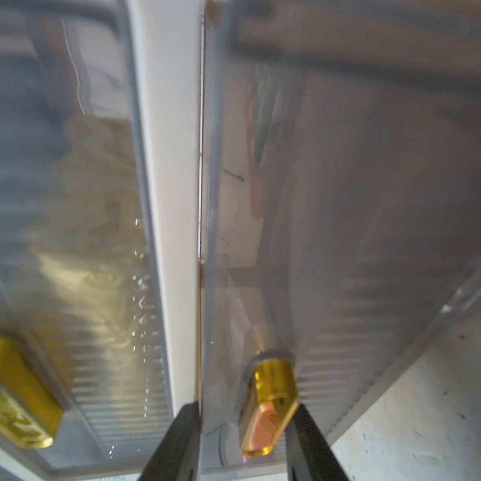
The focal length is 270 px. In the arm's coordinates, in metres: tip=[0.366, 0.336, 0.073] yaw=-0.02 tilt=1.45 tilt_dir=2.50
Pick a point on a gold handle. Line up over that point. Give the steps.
Gold handle: at (272, 400)
Spot straight below the gripper: (247, 406)
Error right in the picture: about 0.013 m
Error up in the picture: about 0.005 m
Picture right, in the arm's axes = (cos(yaw), sin(yaw)) = (cos(-0.02), sin(-0.02)) = (1.000, -0.020)
Picture up, in the arm's axes = (-sin(yaw), cos(yaw)) = (0.020, 1.000)
Move = error right * picture right + error up * picture up = 0.013 * (1.000, -0.020) + 0.005 * (0.020, 1.000) = (0.013, 0.005) m
Goal = tip + move = (0.366, 0.336) + (0.013, 0.005) = (0.379, 0.341) m
Length of the move = sqrt(0.013^2 + 0.005^2) = 0.014 m
Lined up before the move (within 0.02 m)? 0.014 < 0.02, so yes
